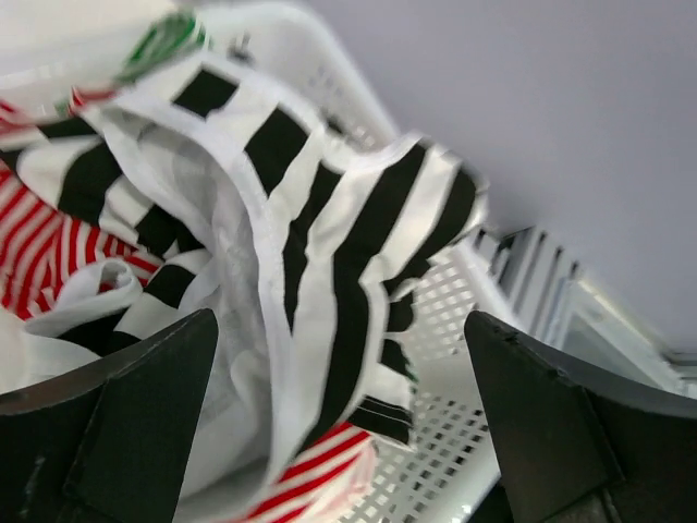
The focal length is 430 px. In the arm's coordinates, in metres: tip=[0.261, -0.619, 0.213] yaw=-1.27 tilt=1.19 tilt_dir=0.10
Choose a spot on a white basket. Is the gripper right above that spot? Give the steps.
White basket: at (439, 484)
Going straight down, the gripper lands at: (311, 330)
Gap right in the image ≈ 0.128 m
Gap up in the image ≈ -0.085 m
Image right, in the arm's axes = (cos(yaw), sin(yaw)) = (cos(-1.27), sin(-1.27)) = (0.296, -0.955)
Image up, in the arm's axes = (-sin(yaw), cos(yaw)) = (0.955, 0.296)
Move = gap right × image right + gap up × image up = 0.128 × (0.296, -0.955) + (-0.085) × (0.955, 0.296) = (-0.043, -0.147) m
Goal = tip + move = (0.261, -0.619) + (-0.043, -0.147) = (0.218, -0.766) m
Length of the move = √((-0.043)² + (-0.147)²) = 0.153 m
Lined up (within 0.02 m)? 0.153 ≥ 0.02, so no
